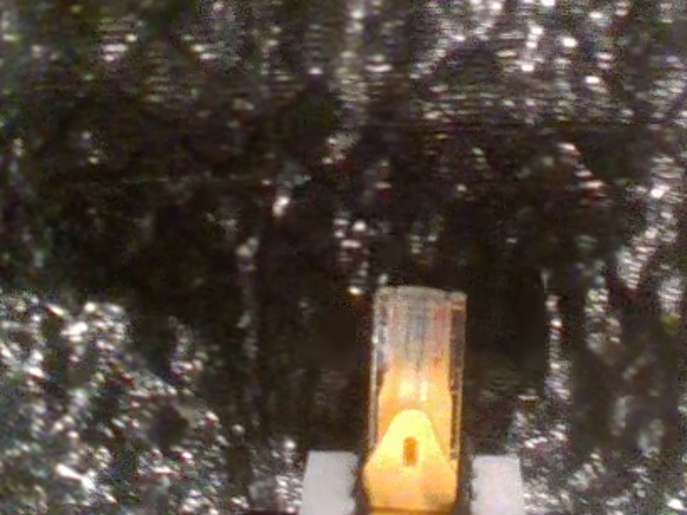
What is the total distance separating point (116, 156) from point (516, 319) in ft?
0.189

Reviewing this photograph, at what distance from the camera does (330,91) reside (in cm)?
12.4

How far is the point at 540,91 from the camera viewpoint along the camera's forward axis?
0.127m

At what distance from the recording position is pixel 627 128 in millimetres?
130

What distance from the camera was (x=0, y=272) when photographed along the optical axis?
0.130 meters

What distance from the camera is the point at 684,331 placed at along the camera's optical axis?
0.145 m

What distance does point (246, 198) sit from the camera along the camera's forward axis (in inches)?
5.10

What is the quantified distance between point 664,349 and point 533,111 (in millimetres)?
43

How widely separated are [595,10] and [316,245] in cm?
4.6

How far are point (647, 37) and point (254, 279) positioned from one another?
59 mm

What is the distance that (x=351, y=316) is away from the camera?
0.455 ft

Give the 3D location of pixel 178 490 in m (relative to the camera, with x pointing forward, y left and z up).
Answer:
(0.148, 0.023, -0.033)

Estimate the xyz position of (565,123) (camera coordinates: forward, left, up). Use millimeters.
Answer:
(129, -28, 17)

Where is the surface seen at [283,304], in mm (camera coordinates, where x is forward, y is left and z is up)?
(137, 8, -6)

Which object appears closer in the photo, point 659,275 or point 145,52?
point 145,52

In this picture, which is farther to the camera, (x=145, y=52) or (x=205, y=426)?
(x=205, y=426)

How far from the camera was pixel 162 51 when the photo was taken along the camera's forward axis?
0.395ft

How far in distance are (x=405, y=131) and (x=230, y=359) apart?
1.55 inches

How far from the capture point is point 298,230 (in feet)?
0.434
